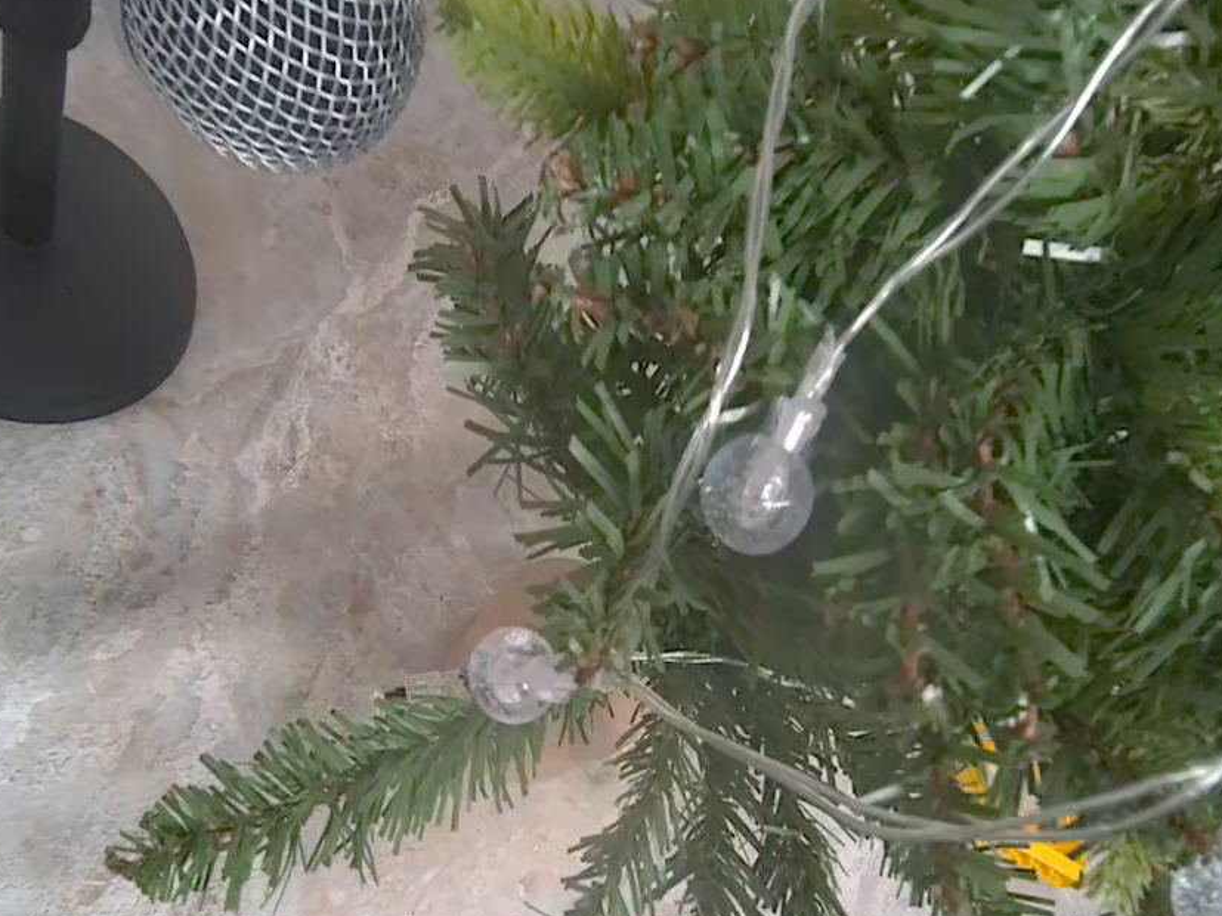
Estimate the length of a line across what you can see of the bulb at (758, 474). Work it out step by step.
Real size ≈ 1.8 cm
Endpoints: (703, 468), (812, 481)
Size in pixels = √((812 - 703)² + (481 - 468)²) = 110 px
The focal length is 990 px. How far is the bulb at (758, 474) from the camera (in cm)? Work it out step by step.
Depth = focal length · real size / size in pixels = 990 · 1.8 / 110 = 16.2 cm
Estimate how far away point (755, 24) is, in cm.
16.7
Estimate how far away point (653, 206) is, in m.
0.168
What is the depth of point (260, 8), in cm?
15.2
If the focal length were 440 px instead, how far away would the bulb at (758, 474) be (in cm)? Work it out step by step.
Depth = focal length · real size / size in pixels = 440 · 1.8 / 110 = 7.2 cm
